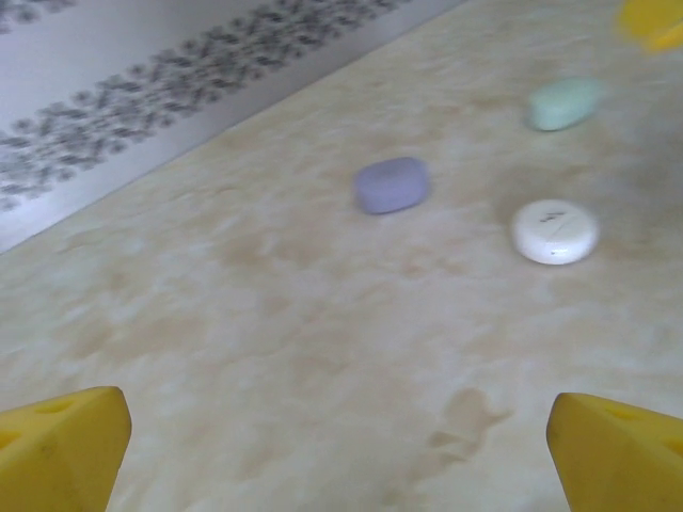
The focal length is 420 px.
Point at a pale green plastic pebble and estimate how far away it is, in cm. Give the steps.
Position in the image: (566, 101)
Edges: (557, 81), (572, 125)
Span in the image = √((572 − 557)² + (125 − 81)²) = 46 px
Actual span ≈ 4.1 cm
Depth = focal length × actual span ÷ span in the image = 420 × 4.1 ÷ 46 = 37.4 cm
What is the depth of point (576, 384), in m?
0.216
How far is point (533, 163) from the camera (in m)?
0.338
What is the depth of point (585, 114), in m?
0.356
